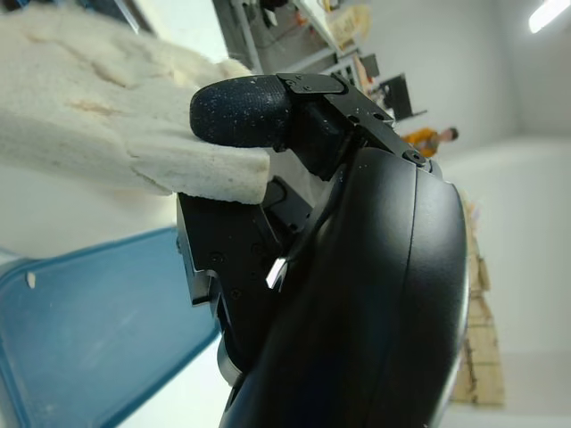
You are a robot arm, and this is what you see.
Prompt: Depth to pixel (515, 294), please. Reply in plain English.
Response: 2.82 metres from the camera.

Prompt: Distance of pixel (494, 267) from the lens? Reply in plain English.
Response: The camera is 2.90 metres from pixel (494, 267).

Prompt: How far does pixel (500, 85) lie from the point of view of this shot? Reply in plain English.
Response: Estimated at 3.38 metres.

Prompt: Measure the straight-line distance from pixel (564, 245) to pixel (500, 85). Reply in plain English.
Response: Approximately 2.09 metres.

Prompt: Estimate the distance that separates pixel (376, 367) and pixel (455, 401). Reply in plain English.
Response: About 3.65 metres, straight-line.

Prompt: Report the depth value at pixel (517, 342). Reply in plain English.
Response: Close to 2.77 metres.

